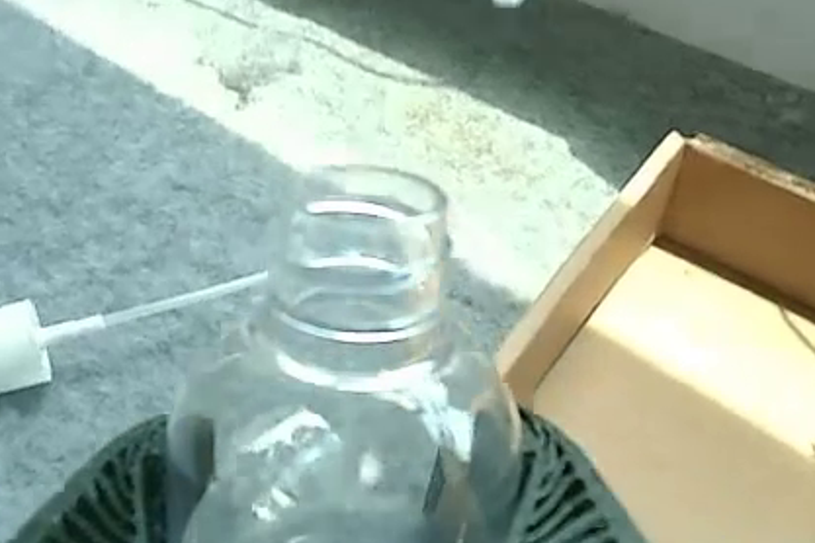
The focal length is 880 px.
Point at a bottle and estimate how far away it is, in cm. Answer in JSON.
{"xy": [343, 452], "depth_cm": 10.7}
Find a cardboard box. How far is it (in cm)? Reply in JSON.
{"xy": [739, 344], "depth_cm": 28.1}
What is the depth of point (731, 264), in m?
0.30
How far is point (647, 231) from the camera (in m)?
0.30
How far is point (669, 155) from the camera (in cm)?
28.5
